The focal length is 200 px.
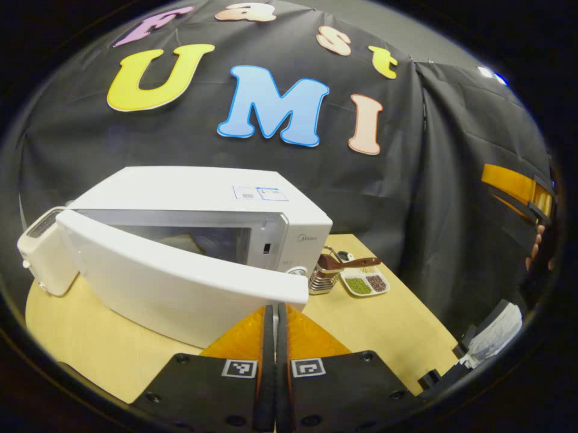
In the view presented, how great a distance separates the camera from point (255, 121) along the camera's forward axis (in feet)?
1.821

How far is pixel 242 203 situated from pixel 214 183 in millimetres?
110

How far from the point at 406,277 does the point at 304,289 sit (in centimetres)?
98.4

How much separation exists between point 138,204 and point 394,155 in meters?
0.938

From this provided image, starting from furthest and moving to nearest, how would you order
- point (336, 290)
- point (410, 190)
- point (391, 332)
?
point (410, 190), point (336, 290), point (391, 332)

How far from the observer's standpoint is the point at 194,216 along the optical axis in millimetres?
243

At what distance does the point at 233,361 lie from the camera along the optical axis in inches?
2.32

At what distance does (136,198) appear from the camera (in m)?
0.231

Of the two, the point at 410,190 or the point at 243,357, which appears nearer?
the point at 243,357

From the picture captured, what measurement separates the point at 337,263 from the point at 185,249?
374 millimetres

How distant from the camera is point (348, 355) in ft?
0.203

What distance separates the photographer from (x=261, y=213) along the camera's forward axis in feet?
0.925

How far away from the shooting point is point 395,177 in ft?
2.592

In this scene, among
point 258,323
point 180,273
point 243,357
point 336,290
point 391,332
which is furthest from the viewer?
point 336,290

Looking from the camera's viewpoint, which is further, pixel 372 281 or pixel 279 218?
pixel 372 281

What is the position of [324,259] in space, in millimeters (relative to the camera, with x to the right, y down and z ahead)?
(92, 123, 472)

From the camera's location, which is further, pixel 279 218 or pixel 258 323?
pixel 279 218

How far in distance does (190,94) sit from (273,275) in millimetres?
609

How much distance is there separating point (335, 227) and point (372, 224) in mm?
204

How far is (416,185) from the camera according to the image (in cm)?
79.4

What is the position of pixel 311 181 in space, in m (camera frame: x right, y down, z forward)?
(0.086, -0.148, 0.712)

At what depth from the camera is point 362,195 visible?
0.790 meters

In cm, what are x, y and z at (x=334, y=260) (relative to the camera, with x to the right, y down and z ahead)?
(11.9, 12.9, 47.8)
